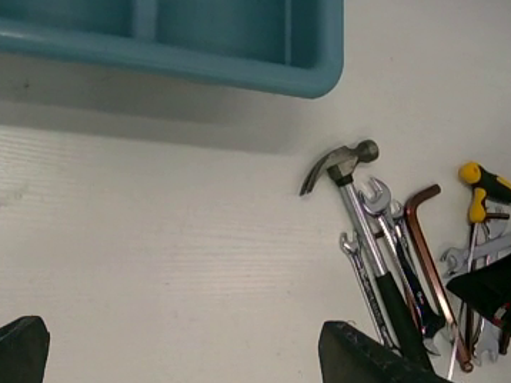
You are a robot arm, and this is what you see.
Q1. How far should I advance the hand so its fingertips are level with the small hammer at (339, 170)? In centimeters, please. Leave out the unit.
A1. 28.4

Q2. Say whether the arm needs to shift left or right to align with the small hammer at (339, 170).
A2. right

